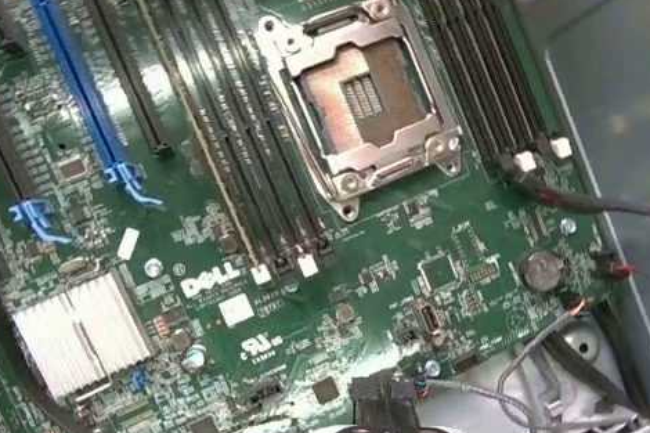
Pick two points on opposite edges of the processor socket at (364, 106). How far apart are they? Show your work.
Physical size: about 8.5 cm
Opposite edges: (326, 12), (395, 180)
Size in the image = sqrt((395 - 326)^2 + (180 - 12)^2) = 182 px
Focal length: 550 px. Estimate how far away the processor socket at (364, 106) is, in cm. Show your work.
Distance = focal length * physical size / size in the image = 550 * 8.5 / 182 = 25.7 cm
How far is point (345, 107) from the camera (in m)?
0.26
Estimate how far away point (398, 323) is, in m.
0.27
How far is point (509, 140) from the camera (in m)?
0.27
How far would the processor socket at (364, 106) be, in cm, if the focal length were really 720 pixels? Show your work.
Distance = focal length * physical size / size in the image = 720 * 8.5 / 182 = 33.6 cm
